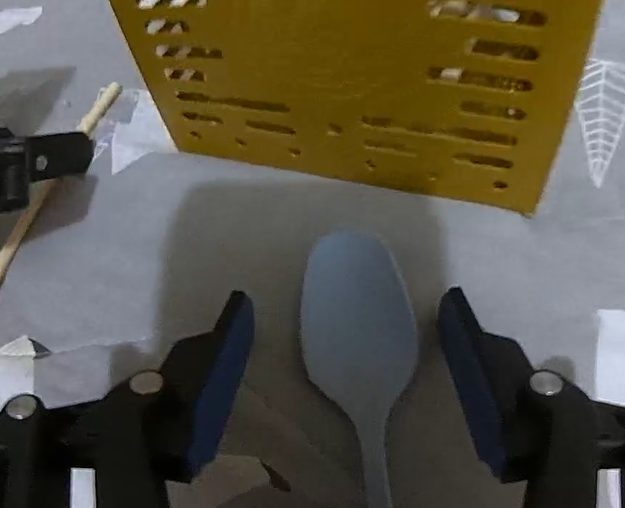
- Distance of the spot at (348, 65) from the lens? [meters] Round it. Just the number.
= 0.12
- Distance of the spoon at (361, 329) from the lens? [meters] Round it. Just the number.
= 0.12
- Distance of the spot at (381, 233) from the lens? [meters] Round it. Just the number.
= 0.15
